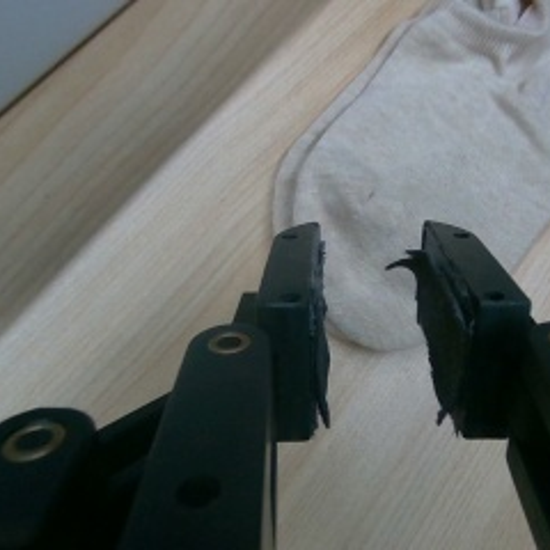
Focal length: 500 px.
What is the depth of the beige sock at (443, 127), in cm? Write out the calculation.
Real span ≈ 9.0 cm
Opposite edges: (371, 62), (549, 221)
Span in pixels = √((549 - 371)² + (221 - 62)²) = 239 px
Distance from the camera = focal length · real span / span in pixels = 500 · 9.0 / 239 = 18.8 cm
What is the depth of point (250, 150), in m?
0.166
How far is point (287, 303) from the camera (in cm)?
8.1
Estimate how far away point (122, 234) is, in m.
0.151
